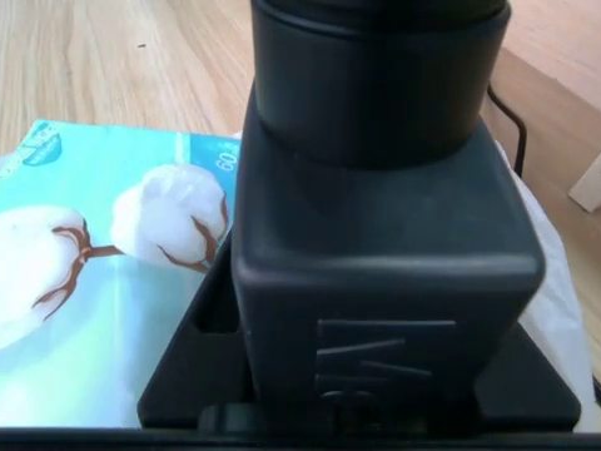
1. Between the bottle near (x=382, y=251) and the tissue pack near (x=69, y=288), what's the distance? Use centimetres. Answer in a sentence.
A string stretched from the bottle near (x=382, y=251) to the tissue pack near (x=69, y=288) would measure 10.0 centimeters.
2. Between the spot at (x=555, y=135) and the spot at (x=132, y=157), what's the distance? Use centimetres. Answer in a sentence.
A string stretched from the spot at (x=555, y=135) to the spot at (x=132, y=157) would measure 28.9 centimeters.
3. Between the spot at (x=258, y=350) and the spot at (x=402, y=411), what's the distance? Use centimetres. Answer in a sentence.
A string stretched from the spot at (x=258, y=350) to the spot at (x=402, y=411) would measure 3.2 centimeters.
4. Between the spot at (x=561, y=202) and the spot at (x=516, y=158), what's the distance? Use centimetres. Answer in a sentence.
A string stretched from the spot at (x=561, y=202) to the spot at (x=516, y=158) would measure 4.4 centimeters.
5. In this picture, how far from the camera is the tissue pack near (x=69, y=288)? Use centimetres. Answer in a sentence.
In this image, the depth of the tissue pack near (x=69, y=288) is roughly 11.5 centimeters.
